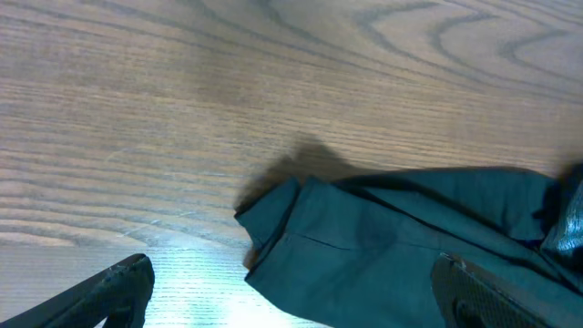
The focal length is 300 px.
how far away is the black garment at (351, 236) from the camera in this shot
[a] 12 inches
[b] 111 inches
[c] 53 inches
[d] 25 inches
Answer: [a]
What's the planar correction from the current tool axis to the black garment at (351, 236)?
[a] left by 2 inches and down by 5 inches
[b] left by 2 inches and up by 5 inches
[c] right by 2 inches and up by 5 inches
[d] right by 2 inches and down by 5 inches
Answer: [d]
